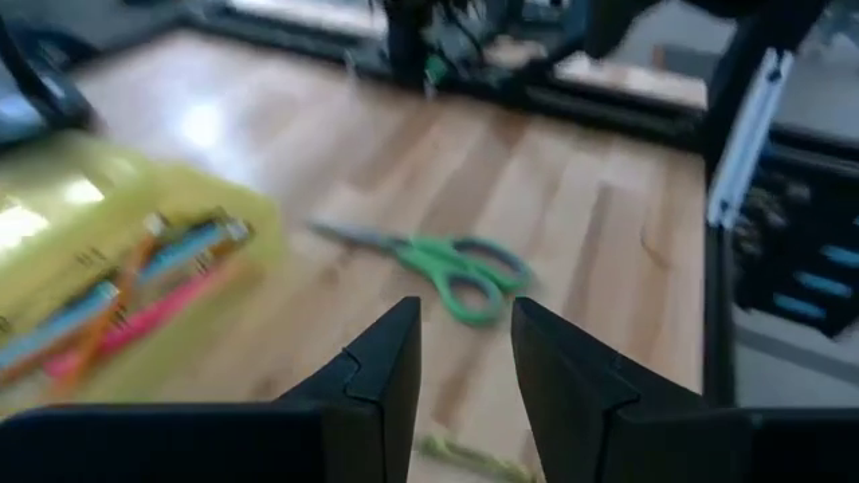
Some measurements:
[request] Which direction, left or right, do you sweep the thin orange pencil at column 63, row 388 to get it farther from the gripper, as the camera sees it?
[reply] left
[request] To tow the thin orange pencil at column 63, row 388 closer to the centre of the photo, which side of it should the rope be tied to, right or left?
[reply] right
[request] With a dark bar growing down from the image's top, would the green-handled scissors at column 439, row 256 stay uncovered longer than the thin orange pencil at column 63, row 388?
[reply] no
